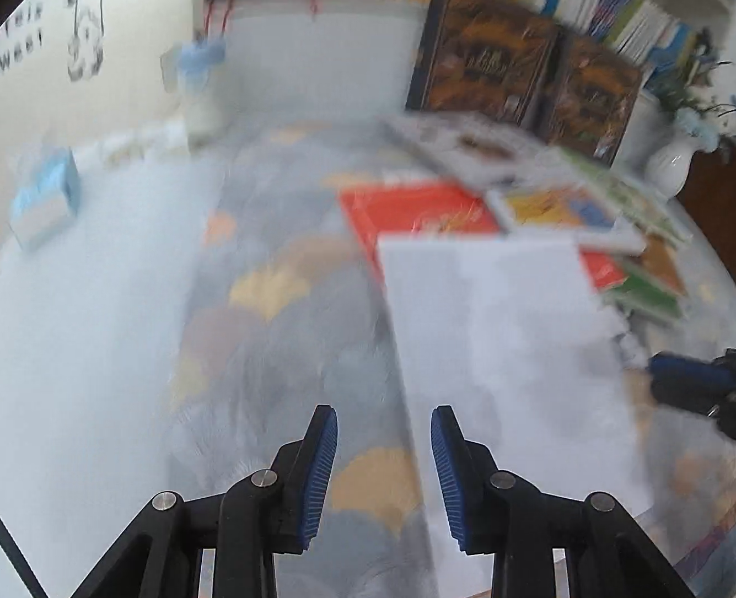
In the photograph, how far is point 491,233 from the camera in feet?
0.90

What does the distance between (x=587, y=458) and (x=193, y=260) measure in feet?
1.11

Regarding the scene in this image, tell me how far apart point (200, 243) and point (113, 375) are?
0.13 meters

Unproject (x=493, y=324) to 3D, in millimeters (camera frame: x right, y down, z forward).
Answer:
(87, 17, 223)

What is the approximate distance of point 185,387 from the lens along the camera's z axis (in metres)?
0.19

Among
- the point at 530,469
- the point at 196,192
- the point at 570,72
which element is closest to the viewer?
the point at 530,469

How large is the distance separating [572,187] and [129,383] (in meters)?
0.47

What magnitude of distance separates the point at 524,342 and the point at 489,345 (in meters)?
0.03

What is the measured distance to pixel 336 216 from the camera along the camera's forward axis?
29.4 centimetres

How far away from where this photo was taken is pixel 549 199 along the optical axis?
305 millimetres

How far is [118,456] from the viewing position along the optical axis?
0.512ft

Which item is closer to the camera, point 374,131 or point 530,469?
point 530,469

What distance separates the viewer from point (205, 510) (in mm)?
69

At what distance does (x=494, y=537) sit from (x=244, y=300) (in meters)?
0.21

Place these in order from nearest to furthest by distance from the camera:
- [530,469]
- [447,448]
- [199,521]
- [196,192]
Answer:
1. [199,521]
2. [447,448]
3. [530,469]
4. [196,192]

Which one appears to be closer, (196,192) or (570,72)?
(196,192)

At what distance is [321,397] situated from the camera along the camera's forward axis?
0.611 ft

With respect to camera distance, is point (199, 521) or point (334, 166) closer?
point (199, 521)

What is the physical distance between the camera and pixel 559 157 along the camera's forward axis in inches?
15.13

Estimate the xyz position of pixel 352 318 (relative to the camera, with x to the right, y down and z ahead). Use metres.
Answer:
(-0.011, 0.013, 0.224)

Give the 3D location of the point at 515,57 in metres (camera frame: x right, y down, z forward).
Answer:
(0.220, -0.383, 0.388)

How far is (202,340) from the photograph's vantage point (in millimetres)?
207

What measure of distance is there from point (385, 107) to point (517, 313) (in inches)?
16.45
